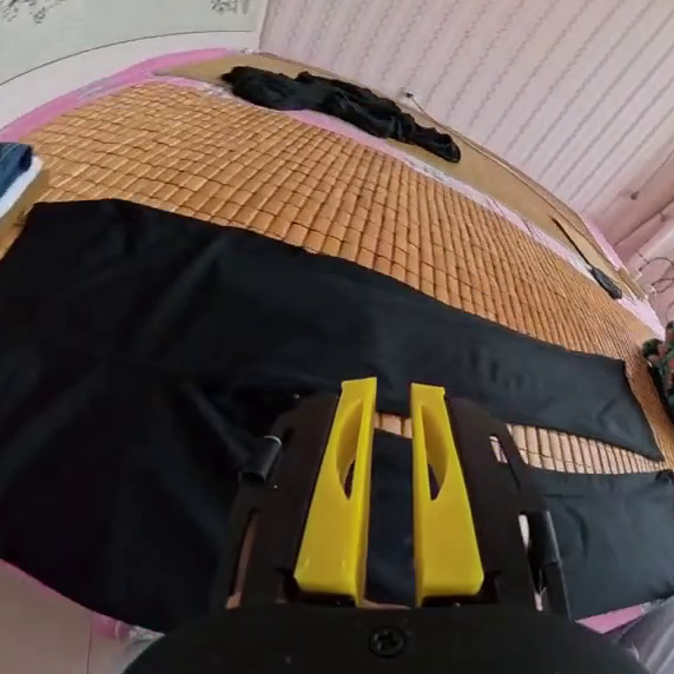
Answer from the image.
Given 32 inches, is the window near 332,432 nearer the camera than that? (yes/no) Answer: No window in this image.
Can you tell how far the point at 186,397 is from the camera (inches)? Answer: About 12 inches.
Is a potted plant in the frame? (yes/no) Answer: No.
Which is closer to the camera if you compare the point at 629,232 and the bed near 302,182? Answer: The bed near 302,182.
